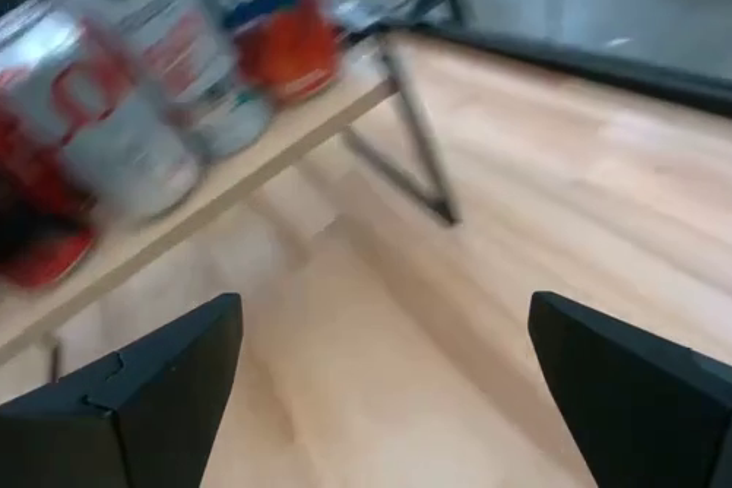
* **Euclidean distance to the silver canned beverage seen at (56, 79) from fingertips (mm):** 226
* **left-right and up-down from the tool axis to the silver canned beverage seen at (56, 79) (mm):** 159 to the left and 42 up
